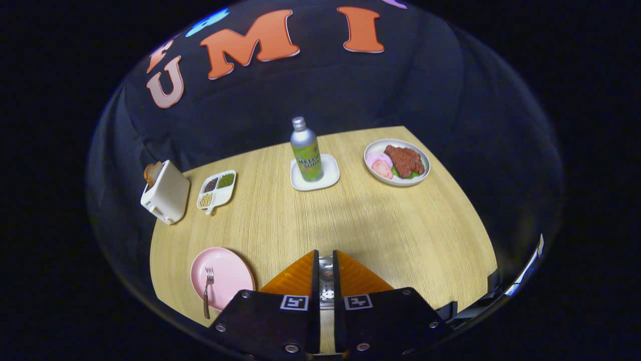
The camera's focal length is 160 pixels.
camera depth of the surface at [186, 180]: 0.493 metres
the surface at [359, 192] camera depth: 0.398 metres
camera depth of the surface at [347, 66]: 0.425 metres
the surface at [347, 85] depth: 0.494 metres
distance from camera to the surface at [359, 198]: 0.386 metres
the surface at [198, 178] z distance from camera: 0.554 metres
